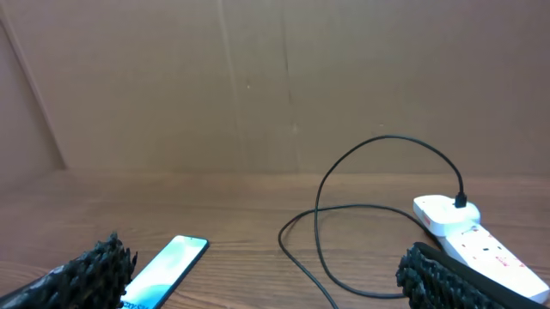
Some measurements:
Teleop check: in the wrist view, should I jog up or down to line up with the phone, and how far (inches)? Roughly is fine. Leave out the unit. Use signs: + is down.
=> 11
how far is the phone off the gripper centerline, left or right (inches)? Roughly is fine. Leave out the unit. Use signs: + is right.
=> -7
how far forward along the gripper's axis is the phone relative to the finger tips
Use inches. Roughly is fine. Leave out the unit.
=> 9
